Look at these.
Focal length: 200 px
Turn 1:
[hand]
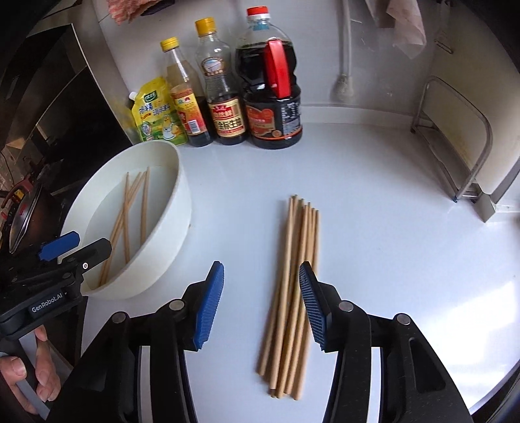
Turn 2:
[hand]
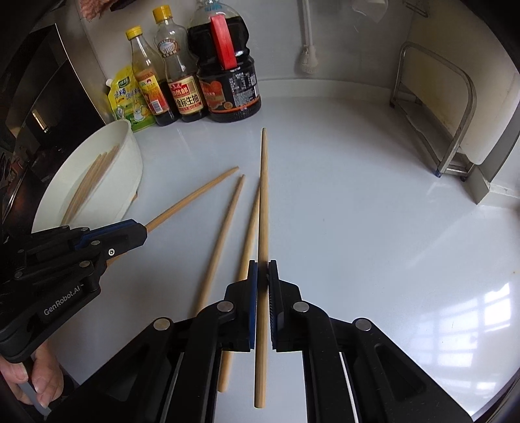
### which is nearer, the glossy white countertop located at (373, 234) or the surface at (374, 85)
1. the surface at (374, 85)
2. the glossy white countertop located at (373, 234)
2

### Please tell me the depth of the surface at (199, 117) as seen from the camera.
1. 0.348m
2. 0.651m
1

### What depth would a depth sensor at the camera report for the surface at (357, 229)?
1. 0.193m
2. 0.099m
1

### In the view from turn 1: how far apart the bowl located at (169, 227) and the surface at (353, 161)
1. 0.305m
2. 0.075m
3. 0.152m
1

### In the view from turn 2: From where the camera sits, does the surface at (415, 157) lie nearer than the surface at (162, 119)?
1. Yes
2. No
1

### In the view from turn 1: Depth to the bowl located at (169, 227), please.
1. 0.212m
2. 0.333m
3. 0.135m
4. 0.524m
1

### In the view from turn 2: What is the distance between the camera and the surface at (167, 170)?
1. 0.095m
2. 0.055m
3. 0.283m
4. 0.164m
3

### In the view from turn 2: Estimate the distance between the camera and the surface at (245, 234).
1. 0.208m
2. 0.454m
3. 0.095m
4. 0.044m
1

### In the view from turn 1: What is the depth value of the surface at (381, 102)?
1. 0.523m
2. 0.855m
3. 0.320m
3

